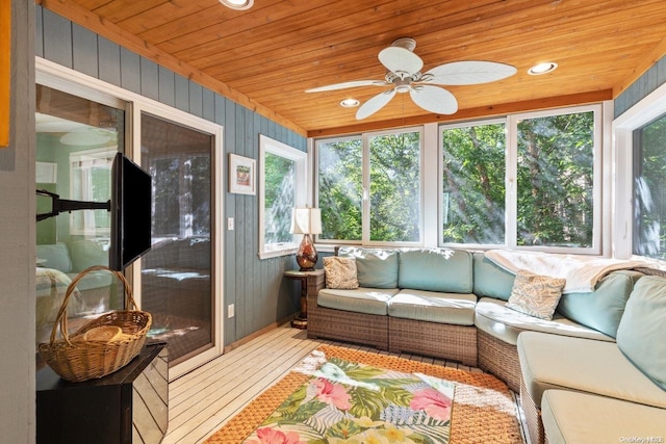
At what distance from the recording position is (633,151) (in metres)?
2.72

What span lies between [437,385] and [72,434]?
2.13m

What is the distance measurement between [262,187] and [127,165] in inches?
77.5

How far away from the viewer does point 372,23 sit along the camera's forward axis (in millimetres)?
1893

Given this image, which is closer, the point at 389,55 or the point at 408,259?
the point at 389,55

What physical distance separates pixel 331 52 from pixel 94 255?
2.10 metres

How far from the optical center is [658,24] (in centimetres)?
191

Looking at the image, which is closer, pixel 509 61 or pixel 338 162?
pixel 509 61

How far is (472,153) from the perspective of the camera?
3527mm

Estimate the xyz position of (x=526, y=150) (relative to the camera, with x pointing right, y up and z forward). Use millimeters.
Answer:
(2077, 772, 3273)

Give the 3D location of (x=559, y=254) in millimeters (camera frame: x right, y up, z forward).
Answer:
(2255, -321, 3031)

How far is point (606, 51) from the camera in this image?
2221mm

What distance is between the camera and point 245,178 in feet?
10.1

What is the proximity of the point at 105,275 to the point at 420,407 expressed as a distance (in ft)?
7.28

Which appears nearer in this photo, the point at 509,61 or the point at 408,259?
the point at 509,61

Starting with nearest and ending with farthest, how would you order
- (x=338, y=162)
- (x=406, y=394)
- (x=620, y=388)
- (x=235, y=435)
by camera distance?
(x=620, y=388), (x=235, y=435), (x=406, y=394), (x=338, y=162)

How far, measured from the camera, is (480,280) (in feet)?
10.1

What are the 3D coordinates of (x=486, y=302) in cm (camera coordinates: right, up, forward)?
(140, -73, 278)

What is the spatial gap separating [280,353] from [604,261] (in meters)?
2.77

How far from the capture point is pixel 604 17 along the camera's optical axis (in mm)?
1833

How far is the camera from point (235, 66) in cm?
247

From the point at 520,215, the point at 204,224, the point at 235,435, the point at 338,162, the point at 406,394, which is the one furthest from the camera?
the point at 338,162

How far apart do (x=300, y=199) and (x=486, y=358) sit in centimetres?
283
